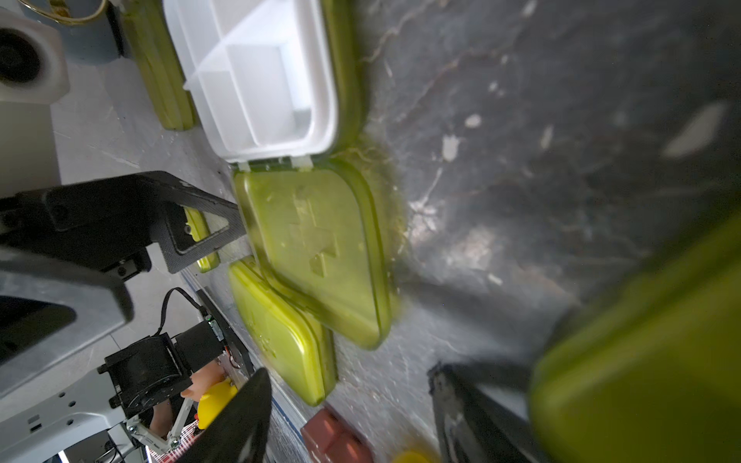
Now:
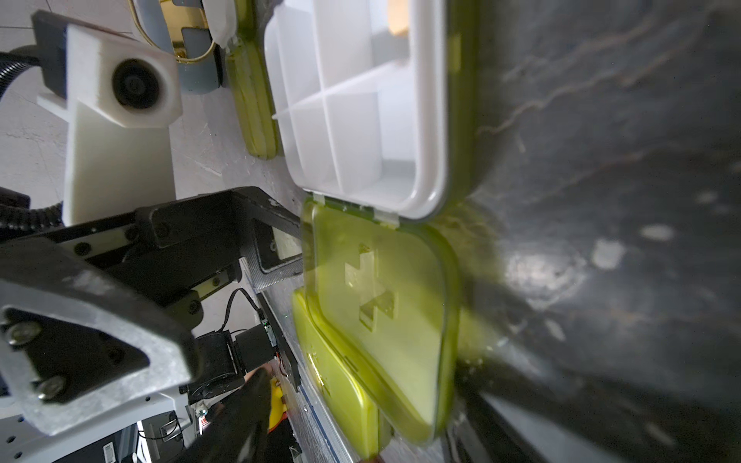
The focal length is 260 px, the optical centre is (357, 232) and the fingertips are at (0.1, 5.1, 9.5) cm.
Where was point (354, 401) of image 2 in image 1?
[296, 352]
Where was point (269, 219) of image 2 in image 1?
[183, 199]
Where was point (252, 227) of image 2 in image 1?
[162, 210]
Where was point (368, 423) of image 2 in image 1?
[313, 367]
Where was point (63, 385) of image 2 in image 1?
out of view
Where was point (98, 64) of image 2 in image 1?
out of view
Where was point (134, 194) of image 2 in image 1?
[13, 178]
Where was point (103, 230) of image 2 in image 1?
out of view
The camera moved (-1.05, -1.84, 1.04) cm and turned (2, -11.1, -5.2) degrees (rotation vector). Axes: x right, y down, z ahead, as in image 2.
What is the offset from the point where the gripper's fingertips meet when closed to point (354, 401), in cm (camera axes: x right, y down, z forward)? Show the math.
In image 1: (296, 352)
Lens distortion: small
Without the rotation = (296, 352) rotated by (-2, 11.1, 5.2) degrees = (336, 356)
Shift in y = 356 - 401 = -45 px
Pixels from centre = 356 - 232 = 124 px
Depth = (focal length * move down - pixels from centre * move ahead) / shift = (260 * (-1.84) - 124 * 1.04) / (-45) = (-478.4 - 128.96) / (-45) = -607.36 / (-45) = 13.5 cm
Right of the camera ~ -0.2 cm
Down from the camera ~ 8.2 cm
From the fingertips = (right, down, depth) - fingertips = (-0.2, 8.2, 13.5) - (0.1, 5.1, 9.5) = (-0.3, 3.1, 4.0) cm
Between the fingers? no
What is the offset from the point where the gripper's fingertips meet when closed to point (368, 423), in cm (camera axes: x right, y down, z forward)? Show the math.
In image 1: (313, 367)
Lens distortion: small
Without the rotation = (313, 367) rotated by (-2, 11.1, 5.2) degrees = (351, 374)
Shift in y = 374 - 423 = -49 px
Pixels from centre = 374 - 232 = 142 px
Depth = (focal length * move down - pixels from centre * move ahead) / shift = (260 * (-1.84) - 142 * 1.04) / (-49) = (-478.4 - 147.68) / (-49) = -626.08 / (-49) = 12.8 cm
Right of the camera ~ 0.6 cm
Down from the camera ~ 8.8 cm
From the fingertips = (right, down, depth) - fingertips = (0.6, 8.8, 12.8) - (0.1, 5.1, 9.5) = (0.5, 3.7, 3.3) cm
Between the fingers? no
